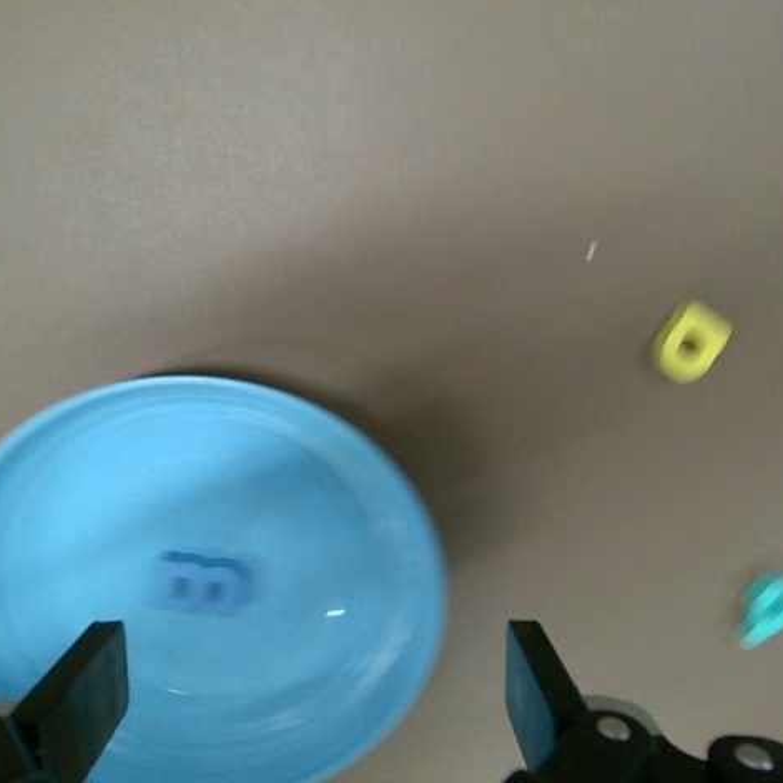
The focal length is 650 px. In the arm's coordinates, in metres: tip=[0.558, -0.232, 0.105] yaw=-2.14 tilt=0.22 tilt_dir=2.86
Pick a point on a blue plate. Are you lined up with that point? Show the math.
Blue plate: at (39, 484)
Going straight down, the gripper lands at: (317, 472)
Error right in the picture ≈ -0.108 m
Error up in the picture ≈ 0.002 m
Picture right, in the arm's axes = (cos(yaw), sin(yaw)) = (cos(-2.14), sin(-2.14)) = (-0.539, -0.842)
Picture up, in the arm's axes = (-sin(yaw), cos(yaw)) = (0.842, -0.539)
Move = error right × picture right + error up × picture up = -0.108 × (-0.539, -0.842) + 0.002 × (0.842, -0.539) = (0.060, 0.090) m
Target = tip + move = (0.558, -0.232) + (0.060, 0.090) = (0.618, -0.142) m
Distance to move = √(0.060² + 0.090²) = 0.108 m
Lined up (within 0.02 m)? 0.108 ≥ 0.02, so no
